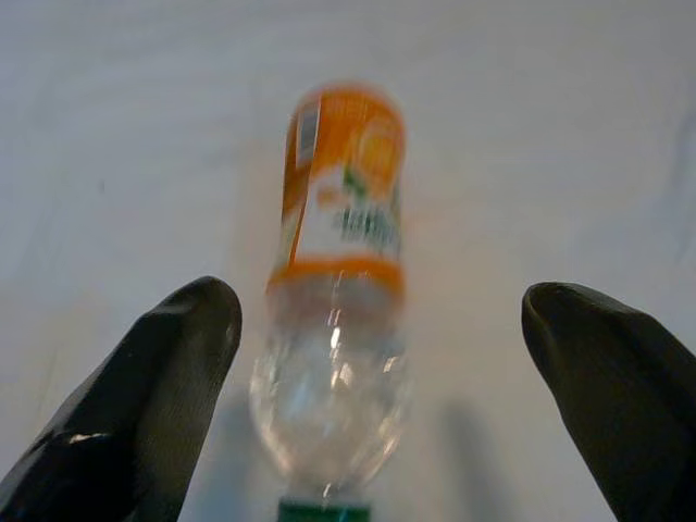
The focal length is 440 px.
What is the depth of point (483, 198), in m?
0.22
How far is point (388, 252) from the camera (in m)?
0.15
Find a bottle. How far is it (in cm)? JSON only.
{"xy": [339, 283], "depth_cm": 13.9}
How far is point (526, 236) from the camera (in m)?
0.21
